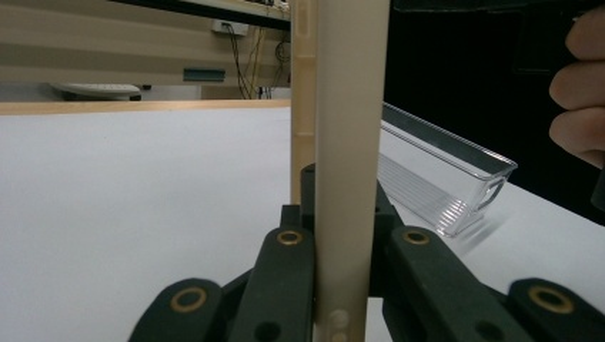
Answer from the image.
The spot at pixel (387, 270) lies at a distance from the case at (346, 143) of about 4 centimeters.
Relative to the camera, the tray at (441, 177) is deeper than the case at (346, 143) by 28 centimeters.
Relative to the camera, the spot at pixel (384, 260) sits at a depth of 8 centimeters.
